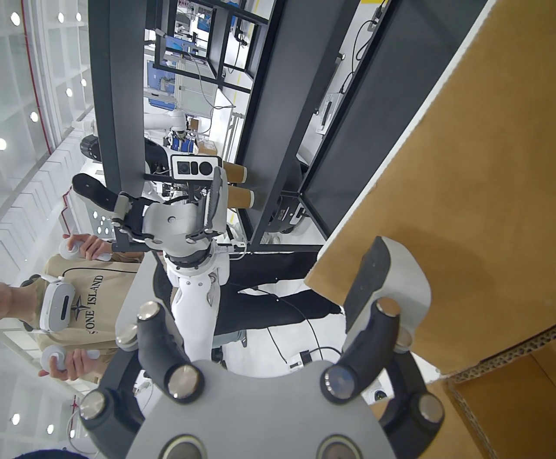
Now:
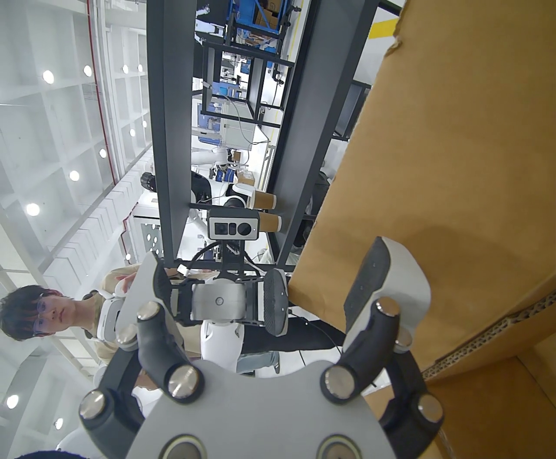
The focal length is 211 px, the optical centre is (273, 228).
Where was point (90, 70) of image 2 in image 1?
[18, 18]
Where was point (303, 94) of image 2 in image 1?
[282, 49]
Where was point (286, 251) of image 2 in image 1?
[261, 230]
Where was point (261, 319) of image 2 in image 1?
moved
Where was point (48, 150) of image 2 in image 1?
out of view
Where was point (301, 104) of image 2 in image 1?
[279, 62]
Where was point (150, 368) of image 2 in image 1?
on the gripper
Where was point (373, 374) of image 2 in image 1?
on the gripper
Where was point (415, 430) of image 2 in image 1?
on the gripper
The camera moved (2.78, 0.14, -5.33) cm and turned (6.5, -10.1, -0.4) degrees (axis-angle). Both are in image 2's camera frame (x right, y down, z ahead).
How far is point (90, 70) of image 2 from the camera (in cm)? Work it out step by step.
Match in image 1: (18, 18)
Lens distortion: too large to triangulate
Estimated depth ≈ 361.4 cm
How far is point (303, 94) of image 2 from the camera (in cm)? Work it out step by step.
Match in image 1: (282, 49)
Lens distortion: too large to triangulate
Estimated depth ≈ 55.7 cm
